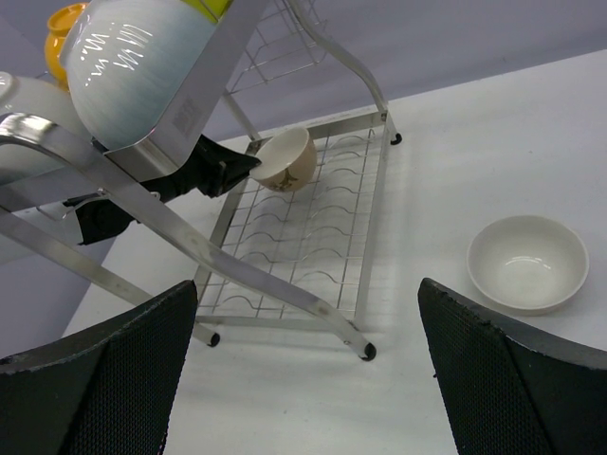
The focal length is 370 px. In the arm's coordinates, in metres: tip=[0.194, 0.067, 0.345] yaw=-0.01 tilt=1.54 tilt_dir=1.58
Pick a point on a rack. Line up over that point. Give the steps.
Rack: pixel (110, 175)
Going straight down, the gripper lands at: (454, 426)
Gap right in the picture ~ -0.135 m
Gap up in the picture ~ 0.101 m
Picture right, in the arm's axes = (cos(yaw), sin(yaw)) = (cos(-0.01), sin(-0.01)) = (1.000, -0.010)
Picture up, in the arm's axes = (-sin(yaw), cos(yaw)) = (0.010, 1.000)
Move = gap right * picture right + gap up * picture up = -0.135 * (1.000, -0.010) + 0.101 * (0.010, 1.000) = (-0.134, 0.102) m
New position = tip + move = (0.194, 0.067) + (-0.134, 0.102) = (0.060, 0.169) m
Distance to move = sqrt((-0.134)**2 + 0.102**2) = 0.168 m
Already lined up (within 0.02 m)? 0.168 >= 0.02, so no
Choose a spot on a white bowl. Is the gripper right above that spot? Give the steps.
White bowl: pixel (527, 261)
Going straight down, the gripper lands at: (454, 426)
Gap right in the picture ~ 0.124 m
Gap up in the picture ~ 0.168 m
Picture right, in the arm's axes = (cos(yaw), sin(yaw)) = (cos(-0.01), sin(-0.01)) = (1.000, -0.010)
Picture up, in the arm's axes = (-sin(yaw), cos(yaw)) = (0.010, 1.000)
Move = gap right * picture right + gap up * picture up = 0.124 * (1.000, -0.010) + 0.168 * (0.010, 1.000) = (0.126, 0.167) m
New position = tip + move = (0.194, 0.067) + (0.126, 0.167) = (0.320, 0.234) m
Distance to move = sqrt(0.126**2 + 0.167**2) = 0.209 m
Lined up (within 0.02 m)? 0.209 >= 0.02, so no
